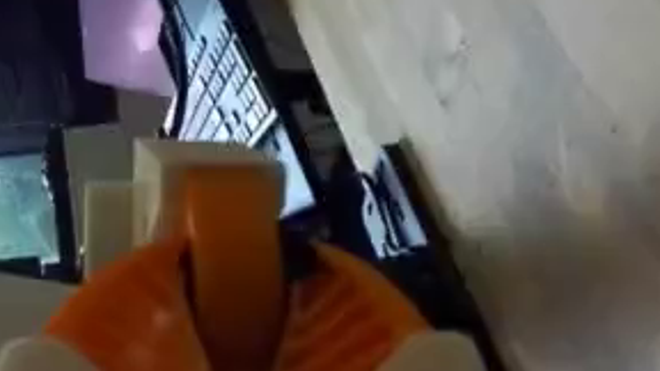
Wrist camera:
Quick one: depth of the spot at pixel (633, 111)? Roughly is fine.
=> About 0.31 m.
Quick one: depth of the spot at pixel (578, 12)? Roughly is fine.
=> About 0.34 m.
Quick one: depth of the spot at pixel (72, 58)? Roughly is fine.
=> About 2.32 m.
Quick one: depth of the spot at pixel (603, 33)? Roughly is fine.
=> About 0.32 m.
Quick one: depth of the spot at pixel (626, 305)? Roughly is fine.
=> About 0.32 m.
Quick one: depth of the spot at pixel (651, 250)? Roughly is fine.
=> About 0.31 m.
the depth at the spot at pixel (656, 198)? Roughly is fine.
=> 0.30 m from the camera.
